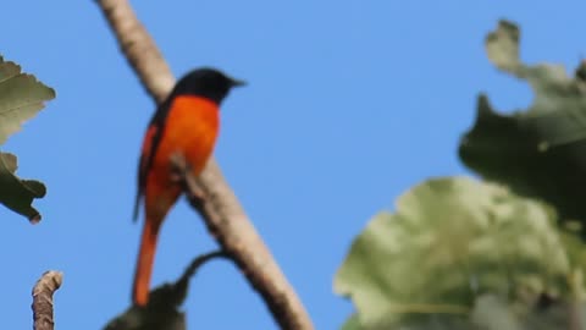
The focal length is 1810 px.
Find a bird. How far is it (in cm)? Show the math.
Location: (166, 141)
Opposite edges: (132, 300), (208, 67)
Size in pixels = √((208 − 132)² + (300 − 67)²) = 245 px
Physical size ≈ 15.8 cm
Depth = focal length × physical size / size in pixels = 1810 × 15.8 / 245 = 116.7 cm
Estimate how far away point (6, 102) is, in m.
0.884
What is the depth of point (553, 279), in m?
0.601
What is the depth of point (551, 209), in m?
0.608
